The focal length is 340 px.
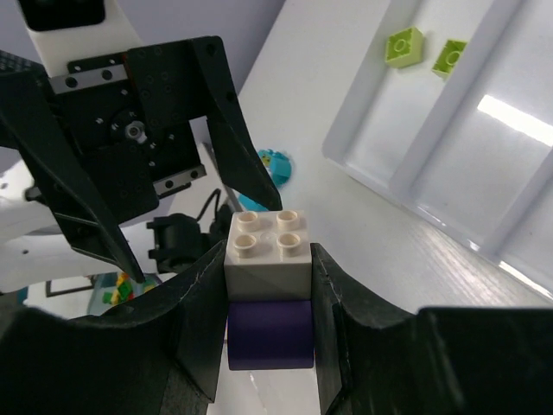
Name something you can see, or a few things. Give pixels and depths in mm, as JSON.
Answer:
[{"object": "purple brick", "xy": [270, 335], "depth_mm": 121}]

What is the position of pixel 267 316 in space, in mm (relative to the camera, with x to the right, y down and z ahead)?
(-6, 40, 123)

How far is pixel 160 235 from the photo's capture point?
49.5 centimetres

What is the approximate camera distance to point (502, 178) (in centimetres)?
28.8

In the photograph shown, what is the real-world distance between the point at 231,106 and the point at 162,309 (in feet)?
0.553

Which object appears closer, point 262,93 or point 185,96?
point 185,96

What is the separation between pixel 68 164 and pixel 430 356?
19.4cm

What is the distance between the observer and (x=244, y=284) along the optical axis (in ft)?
0.406

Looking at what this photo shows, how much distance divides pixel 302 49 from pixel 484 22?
30.1 centimetres

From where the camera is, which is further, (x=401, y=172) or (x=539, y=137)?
(x=401, y=172)

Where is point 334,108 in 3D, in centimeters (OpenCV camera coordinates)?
(7.0, -13.3, 46.4)

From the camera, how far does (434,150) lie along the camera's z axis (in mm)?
340

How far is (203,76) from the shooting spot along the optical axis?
21.6 centimetres

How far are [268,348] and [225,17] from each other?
645mm

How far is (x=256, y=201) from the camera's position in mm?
223

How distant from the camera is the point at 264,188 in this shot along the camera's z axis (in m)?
0.206

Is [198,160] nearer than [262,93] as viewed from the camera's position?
Yes

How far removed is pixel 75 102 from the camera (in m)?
0.202
